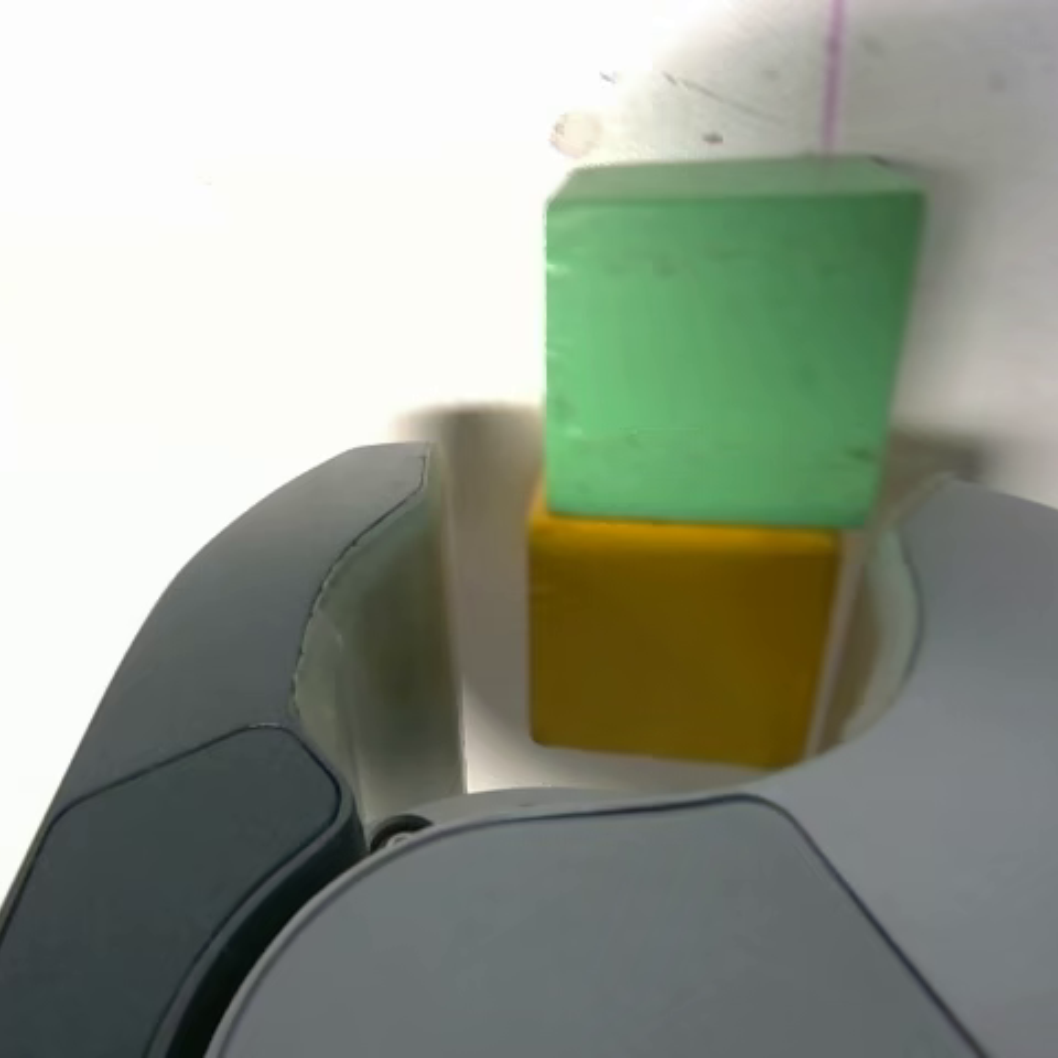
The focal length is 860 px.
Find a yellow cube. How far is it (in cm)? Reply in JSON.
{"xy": [679, 642], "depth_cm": 11.8}
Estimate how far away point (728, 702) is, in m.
0.119
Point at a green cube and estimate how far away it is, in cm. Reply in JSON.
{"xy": [715, 353], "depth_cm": 10.4}
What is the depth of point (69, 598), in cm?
20.0
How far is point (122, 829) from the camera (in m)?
0.068
